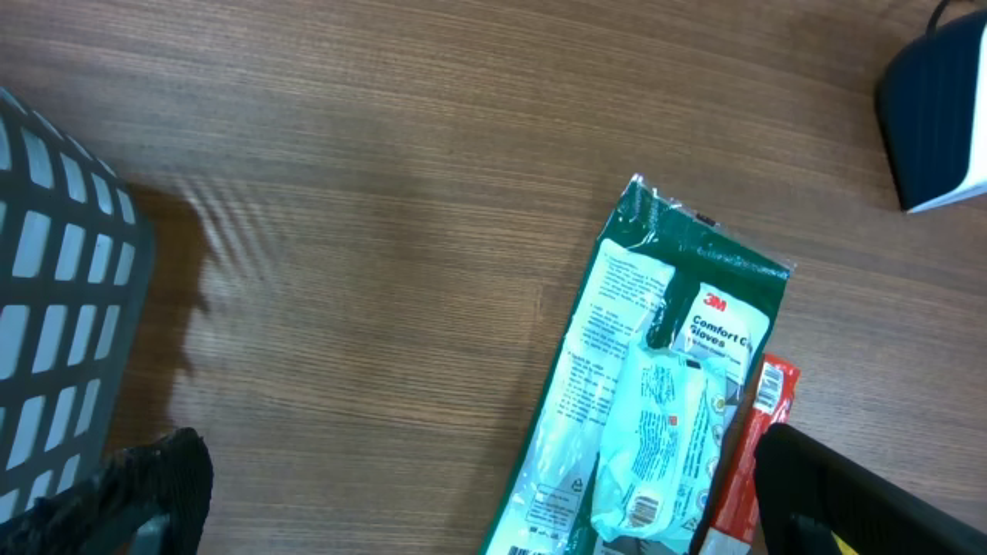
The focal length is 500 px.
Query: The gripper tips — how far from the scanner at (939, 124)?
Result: 39.5 cm
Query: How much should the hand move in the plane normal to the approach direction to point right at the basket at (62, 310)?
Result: 17.5 cm left, then 2.8 cm down
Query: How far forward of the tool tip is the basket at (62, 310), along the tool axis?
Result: 10.3 cm
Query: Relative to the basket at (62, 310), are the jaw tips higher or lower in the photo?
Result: lower
